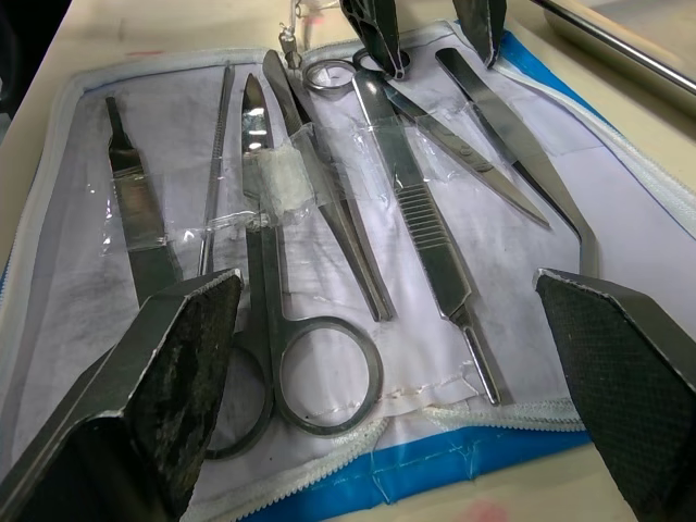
Q: In this picture, how far from the camera is pixel [175, 196]? In centimetres, please.
A: 12.5
Q: I'd like the distance from the camera to pixel [212, 373]. In centimetres, please.
A: 7.6
Q: How distant is pixel [539, 231] from pixel [522, 387]? In centimetres, please.
A: 4.4
Q: Does pixel [524, 333] or pixel [496, 144] sit farther from the camera?
A: pixel [496, 144]
Q: the depth at pixel [539, 231]? In centimetres, please.
A: 11.3
Q: What's the additional depth of pixel [174, 193] compared with pixel [522, 387]? In centimetres, please.
A: 3.7
Q: Estimate the true distance between pixel [174, 193] and pixel [524, 333]. In centimetres, please.
A: 10.3
